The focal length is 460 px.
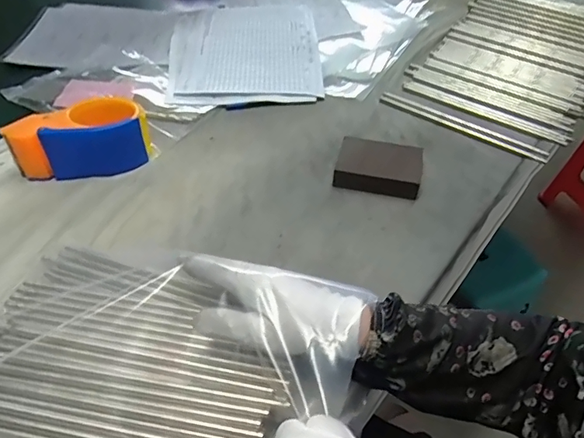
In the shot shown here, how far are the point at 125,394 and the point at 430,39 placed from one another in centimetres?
74.2

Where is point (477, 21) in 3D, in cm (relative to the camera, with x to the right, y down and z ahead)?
(32.4, -34.0, 81.8)

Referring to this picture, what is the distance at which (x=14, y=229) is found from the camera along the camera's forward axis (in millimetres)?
475

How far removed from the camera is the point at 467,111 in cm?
65.3

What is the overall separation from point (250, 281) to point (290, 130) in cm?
32.1

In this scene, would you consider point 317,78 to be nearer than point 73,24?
Yes

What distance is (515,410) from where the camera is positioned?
0.320 m

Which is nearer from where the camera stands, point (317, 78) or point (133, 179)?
point (133, 179)

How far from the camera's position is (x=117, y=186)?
529mm

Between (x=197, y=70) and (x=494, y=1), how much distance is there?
1.789ft

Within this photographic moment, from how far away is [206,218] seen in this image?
49.8 centimetres

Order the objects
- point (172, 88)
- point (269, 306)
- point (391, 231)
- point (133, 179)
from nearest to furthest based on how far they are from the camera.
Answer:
point (269, 306) → point (391, 231) → point (133, 179) → point (172, 88)

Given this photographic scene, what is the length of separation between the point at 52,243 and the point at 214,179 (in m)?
0.181

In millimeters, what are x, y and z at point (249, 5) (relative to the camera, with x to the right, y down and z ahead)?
(-77, -395, 904)

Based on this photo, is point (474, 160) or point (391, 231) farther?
point (474, 160)

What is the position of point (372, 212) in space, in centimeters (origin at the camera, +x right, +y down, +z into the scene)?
(8.8, -0.6, 50.2)

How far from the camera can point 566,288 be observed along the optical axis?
5.031ft

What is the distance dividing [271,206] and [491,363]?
0.282 m

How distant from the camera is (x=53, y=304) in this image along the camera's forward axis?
39.1 cm

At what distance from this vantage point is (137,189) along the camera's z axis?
52.5cm

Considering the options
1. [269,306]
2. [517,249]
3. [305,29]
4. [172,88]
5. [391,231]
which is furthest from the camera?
[517,249]

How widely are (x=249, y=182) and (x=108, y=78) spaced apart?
1.008 feet

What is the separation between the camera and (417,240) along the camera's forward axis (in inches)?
18.41
